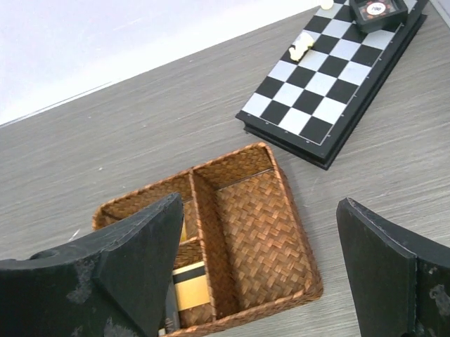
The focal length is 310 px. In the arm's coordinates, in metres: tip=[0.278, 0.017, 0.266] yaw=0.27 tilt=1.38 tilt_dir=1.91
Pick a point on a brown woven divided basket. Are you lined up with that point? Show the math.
Brown woven divided basket: pixel (247, 241)
Spot straight below the gripper: (327, 278)
Error right in the image ≈ -0.101 m
Error up in the image ≈ 0.050 m
Image right, in the arm's axes = (cos(yaw), sin(yaw)) = (cos(0.27), sin(0.27)) = (0.964, 0.267)
Image up, in the arm's axes = (-sin(yaw), cos(yaw)) = (-0.267, 0.964)
Move = error right · image right + error up · image up = -0.101 · (0.964, 0.267) + 0.050 · (-0.267, 0.964) = (-0.111, 0.021) m
Goal = tip + move = (0.278, 0.017) + (-0.111, 0.021) = (0.167, 0.038) m
Length of the move = √((-0.111)² + 0.021²) = 0.113 m
Lined up (within 0.02 m)? 0.113 ≥ 0.02, so no
